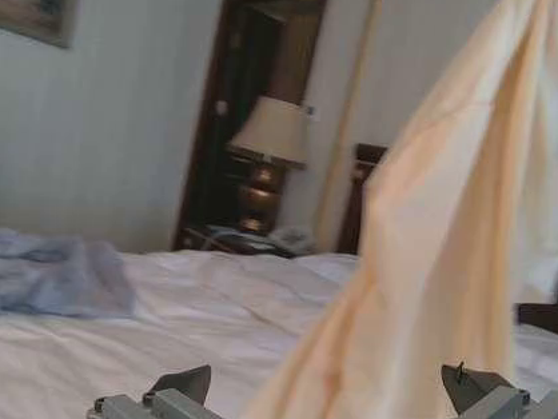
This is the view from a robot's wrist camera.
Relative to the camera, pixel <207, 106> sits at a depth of 3.9 metres.
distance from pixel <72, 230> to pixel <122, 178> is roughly 0.5 metres
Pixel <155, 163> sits 3.9 metres from the camera.
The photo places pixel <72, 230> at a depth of 3.6 metres.
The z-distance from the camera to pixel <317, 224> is 2.8 metres.
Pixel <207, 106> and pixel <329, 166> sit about 1.4 metres from each other.
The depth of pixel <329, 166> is 2.8 metres.
